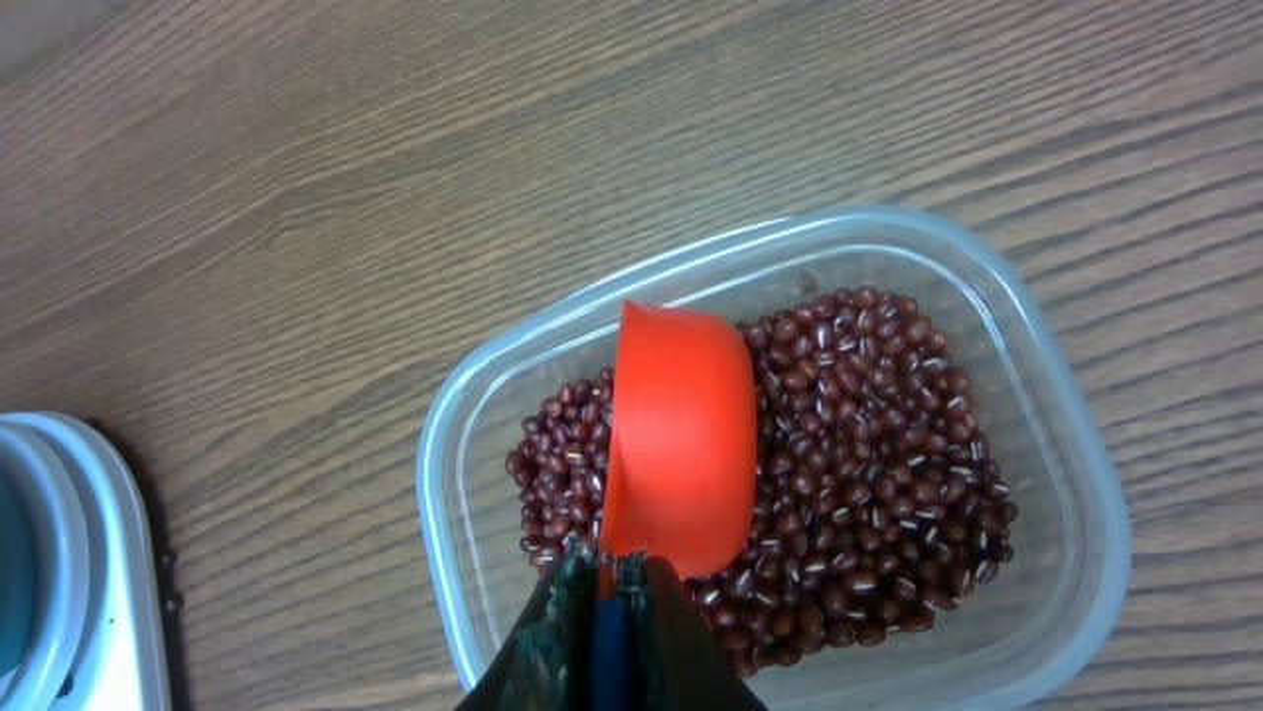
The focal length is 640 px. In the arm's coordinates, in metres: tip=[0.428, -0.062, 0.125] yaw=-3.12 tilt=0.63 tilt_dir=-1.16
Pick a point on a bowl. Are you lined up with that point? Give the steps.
Bowl: pixel (1015, 642)
Where the gripper would land if lowered straight down: (729, 507)
Gap right in the image ≈ 0.067 m
Gap up in the image ≈ -0.019 m
Image right, in the arm's axes = (cos(yaw), sin(yaw)) = (cos(-3.12), sin(-3.12)) = (-1.000, -0.022)
Image up, in the arm's axes = (-sin(yaw), cos(yaw)) = (0.022, -1.000)
Move = gap right * image right + gap up * image up = 0.067 * (-1.000, -0.022) + (-0.019) * (0.022, -1.000) = (-0.067, 0.018) m
New position = tip + move = (0.428, -0.062) + (-0.067, 0.018) = (0.361, -0.044) m
Length of the move = sqrt((-0.067)^2 + 0.018^2) = 0.069 m
Lined up (within 0.02 m)? 0.069 >= 0.02, so no
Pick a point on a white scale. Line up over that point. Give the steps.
White scale: pixel (93, 658)
Where the gripper would land if lowered straight down: (729, 507)
Gap right in the image ≈ -0.260 m
Gap up in the image ≈ -0.067 m
Image right, in the arm's axes = (cos(yaw), sin(yaw)) = (cos(-3.12), sin(-3.12)) = (-1.000, -0.022)
Image up, in the arm's axes = (-sin(yaw), cos(yaw)) = (0.022, -1.000)
Move = gap right * image right + gap up * image up = -0.260 * (-1.000, -0.022) + (-0.067) * (0.022, -1.000) = (0.259, 0.073) m
New position = tip + move = (0.428, -0.062) + (0.259, 0.073) = (0.687, 0.011) m
Length of the move = sqrt(0.259^2 + 0.073^2) = 0.269 m
Already lined up (within 0.02 m)? 0.269 >= 0.02, so no
